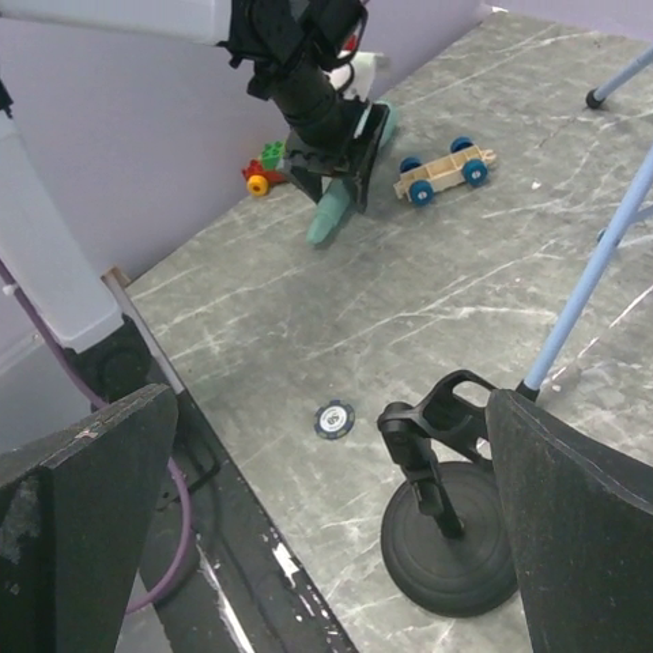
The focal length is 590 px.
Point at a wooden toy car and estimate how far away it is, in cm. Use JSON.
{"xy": [425, 180], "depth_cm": 67.4}
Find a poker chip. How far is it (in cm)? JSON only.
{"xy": [336, 414], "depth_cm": 55.5}
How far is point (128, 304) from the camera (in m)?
0.771
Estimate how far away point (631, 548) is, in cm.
7.1
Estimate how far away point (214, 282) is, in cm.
73.7
